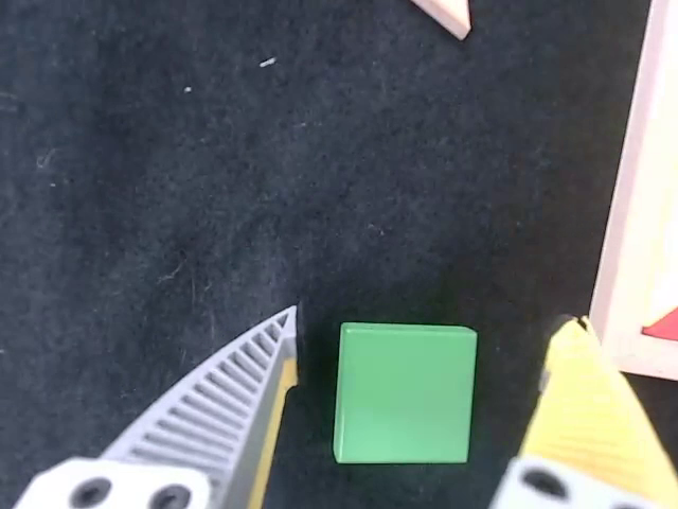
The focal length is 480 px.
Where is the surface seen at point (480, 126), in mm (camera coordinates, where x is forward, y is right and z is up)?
(127, 40, 32)

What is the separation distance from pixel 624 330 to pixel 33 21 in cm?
17.3

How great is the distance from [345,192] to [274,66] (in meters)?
0.04

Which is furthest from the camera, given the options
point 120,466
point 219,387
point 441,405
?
point 441,405

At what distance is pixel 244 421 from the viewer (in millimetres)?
88

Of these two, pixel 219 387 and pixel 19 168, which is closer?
pixel 219 387

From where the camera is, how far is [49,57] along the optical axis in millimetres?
122

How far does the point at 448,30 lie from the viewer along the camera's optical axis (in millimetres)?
124

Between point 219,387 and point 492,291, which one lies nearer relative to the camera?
point 219,387

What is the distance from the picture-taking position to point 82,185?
0.12 metres

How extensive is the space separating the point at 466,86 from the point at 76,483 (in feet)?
0.39

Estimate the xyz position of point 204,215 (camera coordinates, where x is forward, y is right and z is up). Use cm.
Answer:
(12.7, -3.2, 0.9)

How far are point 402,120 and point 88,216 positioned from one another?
0.280 ft

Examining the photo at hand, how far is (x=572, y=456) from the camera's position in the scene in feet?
0.26

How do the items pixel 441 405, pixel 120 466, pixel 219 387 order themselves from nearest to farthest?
pixel 120 466, pixel 219 387, pixel 441 405

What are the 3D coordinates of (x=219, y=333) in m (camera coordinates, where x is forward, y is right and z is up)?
(0.130, -0.029, -0.023)

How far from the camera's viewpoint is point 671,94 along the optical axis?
125mm

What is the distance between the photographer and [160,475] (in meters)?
0.07

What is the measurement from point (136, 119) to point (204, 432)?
8.1cm

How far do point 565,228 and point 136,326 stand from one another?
11.8 cm

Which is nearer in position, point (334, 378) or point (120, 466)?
point (120, 466)

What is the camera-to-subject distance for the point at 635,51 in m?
0.13

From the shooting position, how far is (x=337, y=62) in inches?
4.90
